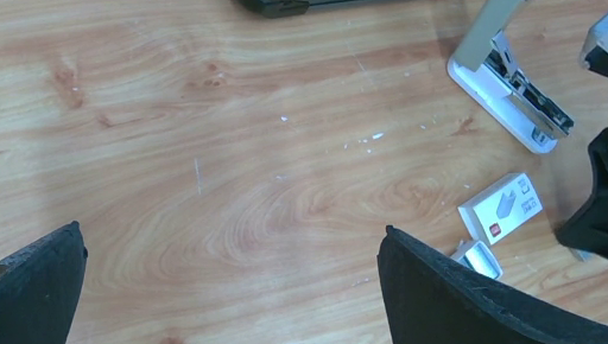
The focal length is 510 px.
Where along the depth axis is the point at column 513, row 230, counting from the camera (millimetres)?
404 mm
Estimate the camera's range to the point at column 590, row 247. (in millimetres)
390 mm
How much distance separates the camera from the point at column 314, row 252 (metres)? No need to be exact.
0.34 m
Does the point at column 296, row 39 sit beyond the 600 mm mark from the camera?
nope
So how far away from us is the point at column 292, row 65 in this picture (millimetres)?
354 mm
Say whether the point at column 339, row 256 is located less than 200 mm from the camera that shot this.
nope
